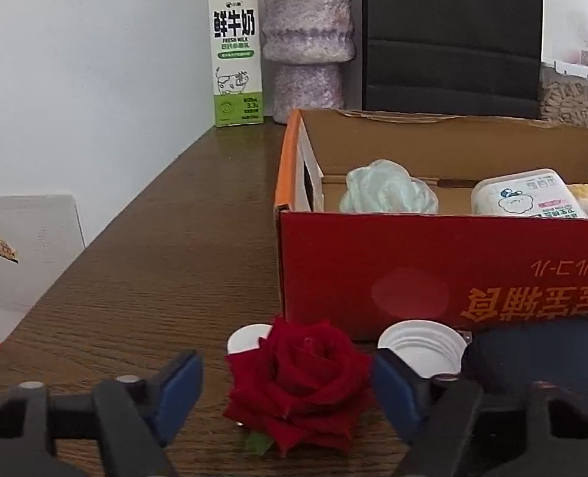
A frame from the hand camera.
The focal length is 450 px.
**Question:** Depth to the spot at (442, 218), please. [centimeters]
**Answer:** 18 cm

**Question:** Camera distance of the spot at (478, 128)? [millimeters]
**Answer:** 381 mm

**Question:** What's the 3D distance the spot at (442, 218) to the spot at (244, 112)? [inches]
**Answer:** 20 in

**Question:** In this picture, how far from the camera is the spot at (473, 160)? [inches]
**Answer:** 16 in

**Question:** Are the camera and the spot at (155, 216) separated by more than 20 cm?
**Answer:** yes

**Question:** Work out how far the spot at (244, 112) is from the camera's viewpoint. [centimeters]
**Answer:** 64 cm

